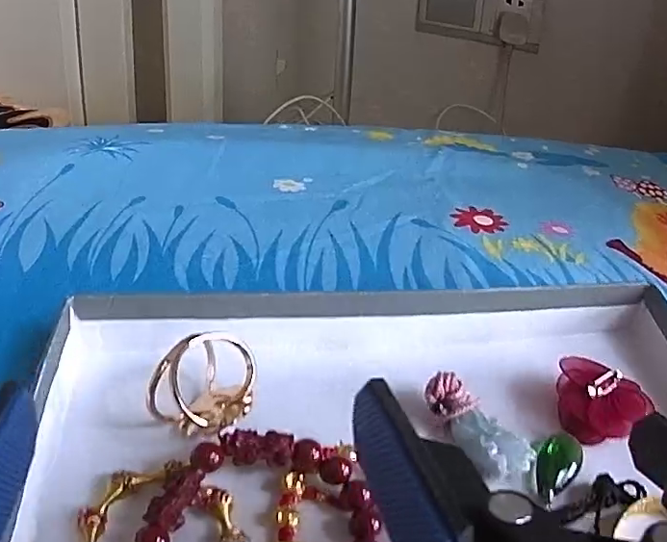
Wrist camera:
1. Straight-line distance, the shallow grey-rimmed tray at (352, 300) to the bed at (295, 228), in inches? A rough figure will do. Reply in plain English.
approx 4 inches
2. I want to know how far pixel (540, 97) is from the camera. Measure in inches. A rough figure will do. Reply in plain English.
31 inches.
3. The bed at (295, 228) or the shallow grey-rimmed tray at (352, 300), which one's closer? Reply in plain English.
Closer: the shallow grey-rimmed tray
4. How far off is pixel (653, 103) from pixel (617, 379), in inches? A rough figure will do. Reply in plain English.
Somewhere around 28 inches.
